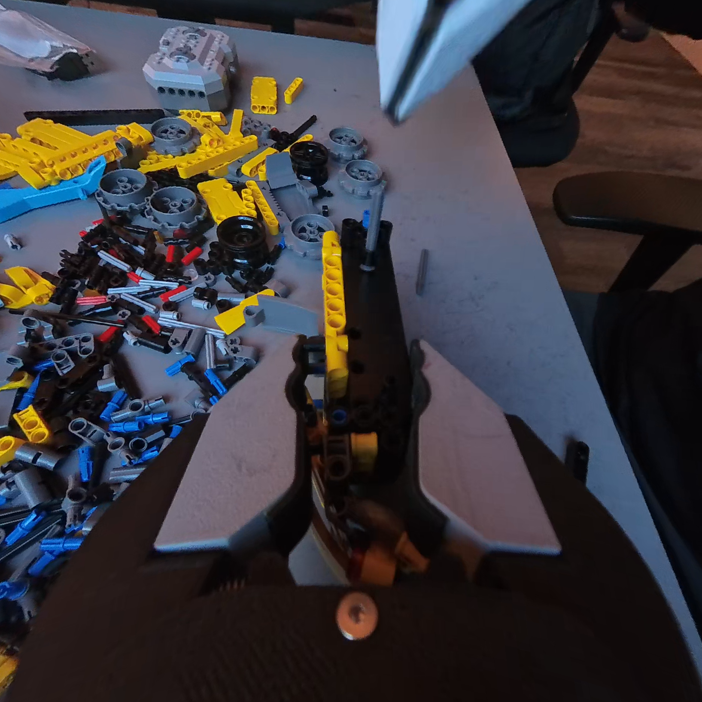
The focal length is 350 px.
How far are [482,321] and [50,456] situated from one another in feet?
0.799

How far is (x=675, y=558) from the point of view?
0.750ft

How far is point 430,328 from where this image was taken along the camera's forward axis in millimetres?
224

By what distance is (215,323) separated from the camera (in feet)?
0.699

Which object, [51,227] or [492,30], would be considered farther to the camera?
[51,227]

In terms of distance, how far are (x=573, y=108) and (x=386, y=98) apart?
102.6 centimetres

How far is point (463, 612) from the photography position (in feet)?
0.155

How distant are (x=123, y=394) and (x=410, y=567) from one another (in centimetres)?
16.2

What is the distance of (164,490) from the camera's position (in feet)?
0.235

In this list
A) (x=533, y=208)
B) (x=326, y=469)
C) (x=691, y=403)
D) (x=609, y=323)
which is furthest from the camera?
(x=533, y=208)

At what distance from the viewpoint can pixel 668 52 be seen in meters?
2.661

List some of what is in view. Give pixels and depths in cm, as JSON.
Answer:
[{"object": "grey table", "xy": [475, 212], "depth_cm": 29.5}, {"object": "grey axle", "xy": [372, 234], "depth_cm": 15.1}, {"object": "yellow holed beam", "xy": [334, 292], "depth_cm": 14.3}, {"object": "long black building-toy assembly", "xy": [372, 319], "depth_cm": 14.1}, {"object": "grey block", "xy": [191, 67], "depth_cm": 31.0}]

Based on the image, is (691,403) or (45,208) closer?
(691,403)

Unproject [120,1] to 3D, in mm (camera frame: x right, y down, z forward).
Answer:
(-281, -425, 466)

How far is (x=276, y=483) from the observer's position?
2.86 inches

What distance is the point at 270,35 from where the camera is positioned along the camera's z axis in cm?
44.9

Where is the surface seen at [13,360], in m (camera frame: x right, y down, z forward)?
(-0.162, 0.006, 0.172)

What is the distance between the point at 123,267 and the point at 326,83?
0.314 meters
